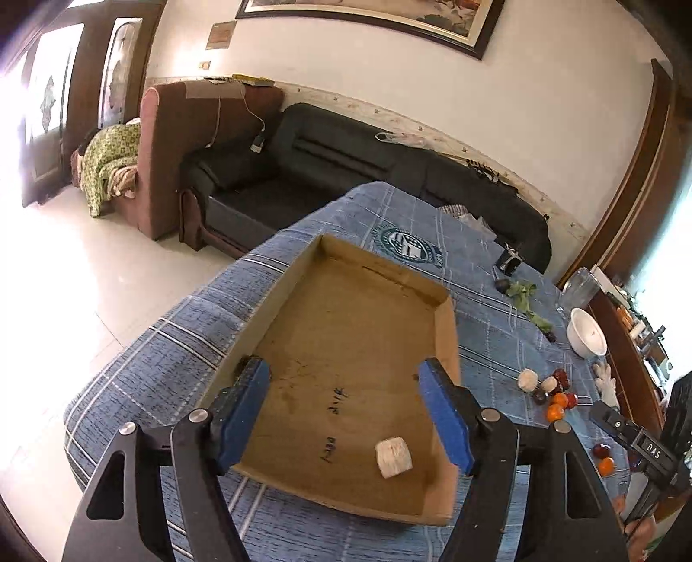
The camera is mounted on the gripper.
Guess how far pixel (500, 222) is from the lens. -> approximately 127 cm
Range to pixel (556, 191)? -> approximately 121 cm
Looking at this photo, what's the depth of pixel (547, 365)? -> approximately 38 cm
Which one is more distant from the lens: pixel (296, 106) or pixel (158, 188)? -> pixel (296, 106)
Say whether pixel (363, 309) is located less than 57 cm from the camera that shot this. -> yep
